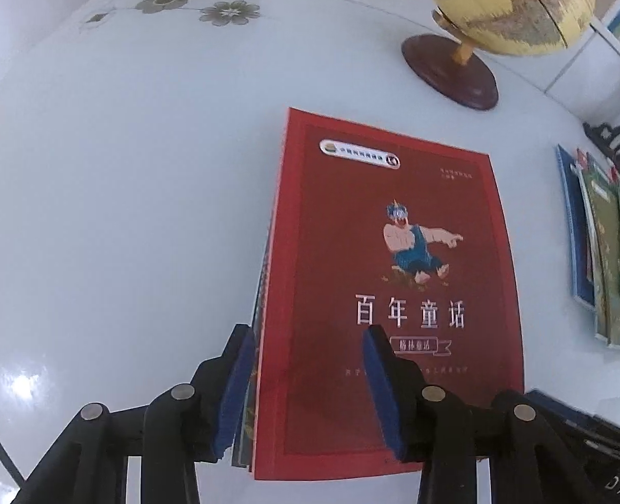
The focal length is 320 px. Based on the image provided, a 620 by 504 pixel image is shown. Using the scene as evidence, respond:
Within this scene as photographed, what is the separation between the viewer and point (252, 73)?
0.851ft

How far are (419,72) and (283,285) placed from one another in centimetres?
29.6

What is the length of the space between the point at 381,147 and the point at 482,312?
0.13 meters

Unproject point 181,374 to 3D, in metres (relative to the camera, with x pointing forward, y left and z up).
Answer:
(0.165, 0.075, -0.072)

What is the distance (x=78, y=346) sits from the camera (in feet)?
0.51

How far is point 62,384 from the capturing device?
0.14 metres

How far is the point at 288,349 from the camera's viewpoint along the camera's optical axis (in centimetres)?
14.7

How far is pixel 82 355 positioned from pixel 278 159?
0.641ft

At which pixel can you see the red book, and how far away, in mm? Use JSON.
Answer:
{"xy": [392, 288], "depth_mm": 169}

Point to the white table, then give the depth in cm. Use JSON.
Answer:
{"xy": [103, 217], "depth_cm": 18.8}

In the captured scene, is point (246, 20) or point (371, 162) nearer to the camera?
point (371, 162)

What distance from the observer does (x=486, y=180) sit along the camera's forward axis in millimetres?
213

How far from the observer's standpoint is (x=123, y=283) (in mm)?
176

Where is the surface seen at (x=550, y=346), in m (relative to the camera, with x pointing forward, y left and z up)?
(0.215, -0.218, -0.085)

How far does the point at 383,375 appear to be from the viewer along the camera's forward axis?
0.295ft

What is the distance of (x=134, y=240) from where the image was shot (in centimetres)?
18.8

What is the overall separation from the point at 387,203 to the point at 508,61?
16.98 inches

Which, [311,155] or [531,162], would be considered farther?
[531,162]

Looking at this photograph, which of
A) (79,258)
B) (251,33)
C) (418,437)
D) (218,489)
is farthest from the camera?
(251,33)
